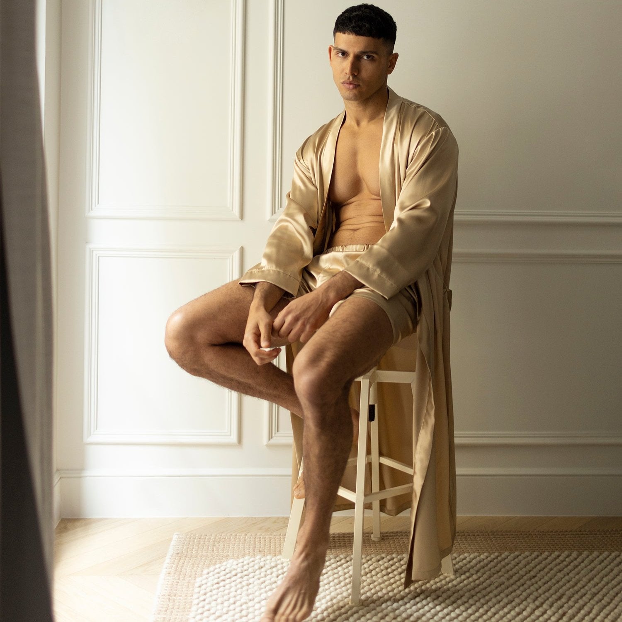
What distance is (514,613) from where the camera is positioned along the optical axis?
1.54 meters

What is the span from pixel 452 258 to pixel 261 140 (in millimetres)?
800

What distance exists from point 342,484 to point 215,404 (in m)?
0.57

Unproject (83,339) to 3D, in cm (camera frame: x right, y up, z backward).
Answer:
(-80, -10, -224)

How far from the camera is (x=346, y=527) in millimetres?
2141

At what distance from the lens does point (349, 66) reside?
1765 mm

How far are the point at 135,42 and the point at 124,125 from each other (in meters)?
0.29

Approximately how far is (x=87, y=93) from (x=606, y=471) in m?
2.28

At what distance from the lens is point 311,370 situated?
1.43 meters

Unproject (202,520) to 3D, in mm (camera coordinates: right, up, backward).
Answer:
(-375, -724, -2213)

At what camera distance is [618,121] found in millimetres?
2299

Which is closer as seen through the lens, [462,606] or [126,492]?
[462,606]

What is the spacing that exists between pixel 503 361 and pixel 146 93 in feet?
5.19

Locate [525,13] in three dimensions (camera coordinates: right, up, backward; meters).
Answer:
(0.76, 1.05, -2.27)

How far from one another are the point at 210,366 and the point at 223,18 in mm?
1263

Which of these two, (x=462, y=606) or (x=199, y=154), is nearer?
(x=462, y=606)

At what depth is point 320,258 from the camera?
6.06 feet

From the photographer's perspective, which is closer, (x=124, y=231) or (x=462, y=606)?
(x=462, y=606)

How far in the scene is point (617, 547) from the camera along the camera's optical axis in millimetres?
1989

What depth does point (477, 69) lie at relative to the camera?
7.45ft

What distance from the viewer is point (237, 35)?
7.27ft
